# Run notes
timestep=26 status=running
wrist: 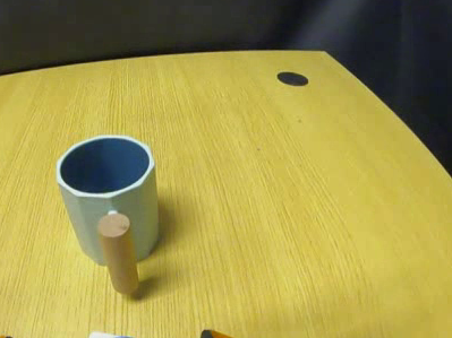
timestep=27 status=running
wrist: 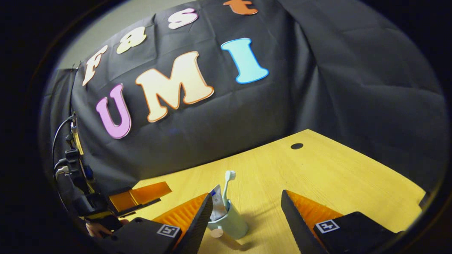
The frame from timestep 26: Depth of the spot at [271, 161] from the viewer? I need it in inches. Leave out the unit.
16.7
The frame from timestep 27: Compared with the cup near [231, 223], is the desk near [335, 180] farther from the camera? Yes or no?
yes
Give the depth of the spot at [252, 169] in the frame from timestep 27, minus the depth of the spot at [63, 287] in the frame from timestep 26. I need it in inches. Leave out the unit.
6.6
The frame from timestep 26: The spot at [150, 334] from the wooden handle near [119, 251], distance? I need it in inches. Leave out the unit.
3.4
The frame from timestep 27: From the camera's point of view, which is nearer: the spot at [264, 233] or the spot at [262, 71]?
spot at [264, 233]
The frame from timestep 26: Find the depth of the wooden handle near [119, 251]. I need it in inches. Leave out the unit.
8.5
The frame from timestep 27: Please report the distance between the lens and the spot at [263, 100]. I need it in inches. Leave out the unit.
25.6
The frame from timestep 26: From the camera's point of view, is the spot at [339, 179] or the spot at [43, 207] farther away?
spot at [339, 179]
